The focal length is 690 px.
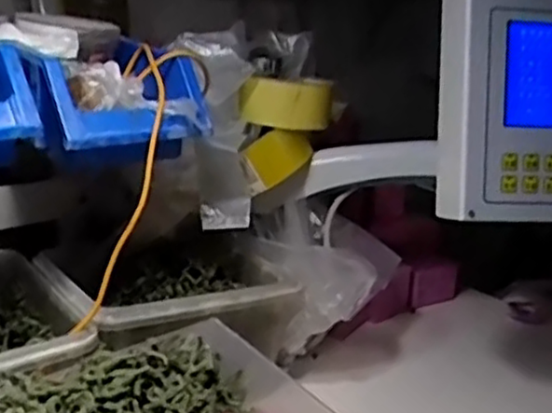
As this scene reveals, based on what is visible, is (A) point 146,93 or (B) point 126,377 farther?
(A) point 146,93

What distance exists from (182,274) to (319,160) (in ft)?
0.681

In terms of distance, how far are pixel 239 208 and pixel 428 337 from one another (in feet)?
1.001

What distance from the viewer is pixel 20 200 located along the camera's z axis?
620 mm

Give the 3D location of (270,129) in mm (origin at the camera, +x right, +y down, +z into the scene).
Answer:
(-5, -71, 635)

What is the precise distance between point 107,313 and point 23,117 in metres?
0.160

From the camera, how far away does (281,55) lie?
660 millimetres

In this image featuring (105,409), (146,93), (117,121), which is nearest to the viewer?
(105,409)

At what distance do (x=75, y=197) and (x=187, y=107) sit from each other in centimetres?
19.5

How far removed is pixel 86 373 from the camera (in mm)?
405

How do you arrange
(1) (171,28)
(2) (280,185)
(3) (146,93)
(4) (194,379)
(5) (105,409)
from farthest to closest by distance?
(1) (171,28), (2) (280,185), (3) (146,93), (4) (194,379), (5) (105,409)

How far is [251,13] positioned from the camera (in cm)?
110.7

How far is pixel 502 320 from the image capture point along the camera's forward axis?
81.1 centimetres

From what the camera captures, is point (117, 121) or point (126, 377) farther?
point (117, 121)

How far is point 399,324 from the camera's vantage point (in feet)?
2.638

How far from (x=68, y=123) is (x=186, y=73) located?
0.376ft

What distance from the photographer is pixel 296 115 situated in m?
0.622

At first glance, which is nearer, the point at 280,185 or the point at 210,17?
the point at 280,185

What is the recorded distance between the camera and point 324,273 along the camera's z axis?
630 millimetres

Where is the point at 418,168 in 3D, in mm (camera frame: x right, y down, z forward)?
(137, -37, 673)

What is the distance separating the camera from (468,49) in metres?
0.509

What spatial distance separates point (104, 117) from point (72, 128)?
31mm

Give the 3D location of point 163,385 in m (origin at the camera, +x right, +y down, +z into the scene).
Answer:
(-0.068, 0.108, 0.420)
